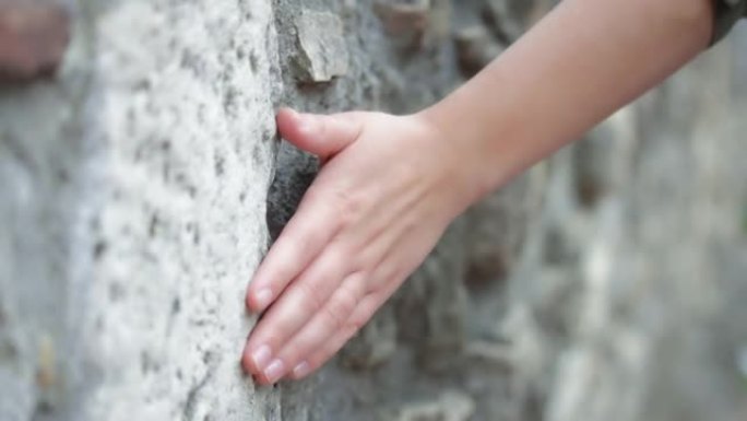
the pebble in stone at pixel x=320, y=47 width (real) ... 27 mm
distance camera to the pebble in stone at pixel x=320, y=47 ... 1113 mm
